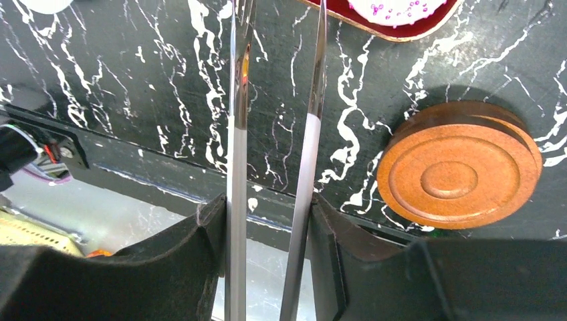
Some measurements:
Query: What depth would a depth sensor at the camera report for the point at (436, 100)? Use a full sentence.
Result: The depth of the point at (436, 100) is 224 mm.
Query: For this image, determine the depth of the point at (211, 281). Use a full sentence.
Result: The estimated depth of the point at (211, 281) from the camera is 98 mm.
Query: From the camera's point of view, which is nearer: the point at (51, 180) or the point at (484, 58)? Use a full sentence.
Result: Between the point at (51, 180) and the point at (484, 58), the lens is nearest to the point at (484, 58).
